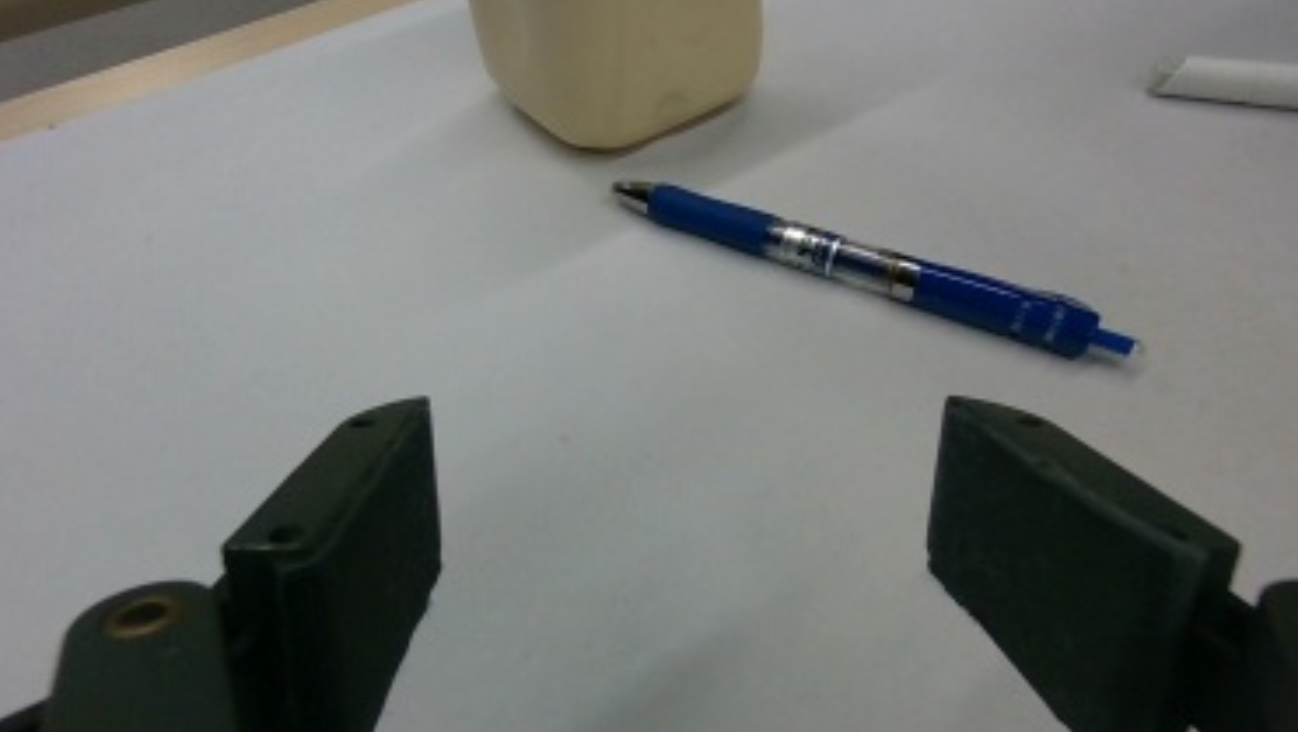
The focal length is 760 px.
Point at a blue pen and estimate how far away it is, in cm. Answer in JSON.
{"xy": [1047, 320], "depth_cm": 18.7}
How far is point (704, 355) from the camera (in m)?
0.200
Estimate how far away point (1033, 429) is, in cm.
8.8
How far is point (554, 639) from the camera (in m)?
0.152
